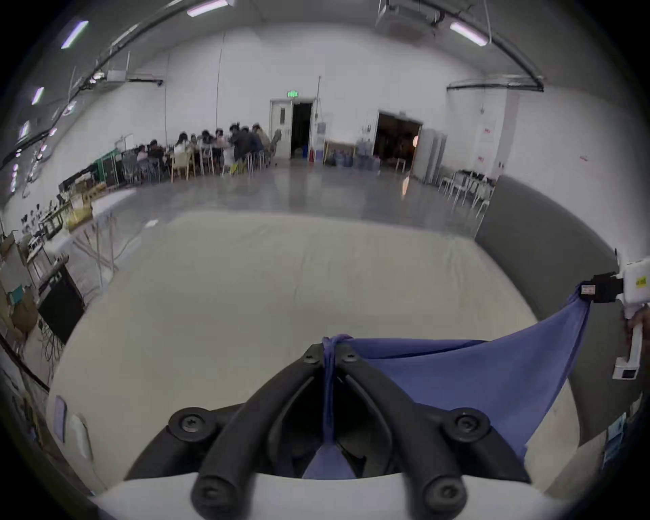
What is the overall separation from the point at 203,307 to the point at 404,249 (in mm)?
857

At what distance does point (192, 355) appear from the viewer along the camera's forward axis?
0.372 meters

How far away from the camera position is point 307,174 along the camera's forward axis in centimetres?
432.7

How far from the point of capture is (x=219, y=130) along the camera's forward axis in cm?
408.8

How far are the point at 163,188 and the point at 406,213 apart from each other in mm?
5151

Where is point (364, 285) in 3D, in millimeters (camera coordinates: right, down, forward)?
(135, 84, 649)

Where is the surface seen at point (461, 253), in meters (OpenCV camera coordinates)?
(0.768, -0.041, 0.912)

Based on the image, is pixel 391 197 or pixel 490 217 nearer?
pixel 490 217

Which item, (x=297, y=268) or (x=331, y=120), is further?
(x=331, y=120)

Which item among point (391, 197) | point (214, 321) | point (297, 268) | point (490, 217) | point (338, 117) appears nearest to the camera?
point (214, 321)

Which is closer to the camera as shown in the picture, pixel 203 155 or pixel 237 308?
pixel 237 308

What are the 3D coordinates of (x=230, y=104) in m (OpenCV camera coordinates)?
(-3.164, -5.217, 4.494)

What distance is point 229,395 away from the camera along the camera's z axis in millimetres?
321

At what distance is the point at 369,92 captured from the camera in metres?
4.547

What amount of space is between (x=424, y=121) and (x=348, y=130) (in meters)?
2.811

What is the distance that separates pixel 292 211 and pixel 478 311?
237.4 centimetres

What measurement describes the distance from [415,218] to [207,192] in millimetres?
3639

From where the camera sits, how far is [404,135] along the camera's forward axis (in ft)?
18.684

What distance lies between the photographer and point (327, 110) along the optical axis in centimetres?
495.3

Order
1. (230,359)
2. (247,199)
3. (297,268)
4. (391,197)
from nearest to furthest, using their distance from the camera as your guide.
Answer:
1. (230,359)
2. (297,268)
3. (247,199)
4. (391,197)

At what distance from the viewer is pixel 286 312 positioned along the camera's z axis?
52.8 cm

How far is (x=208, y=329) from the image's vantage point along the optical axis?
444 millimetres

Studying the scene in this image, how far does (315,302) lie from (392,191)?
13.450 feet
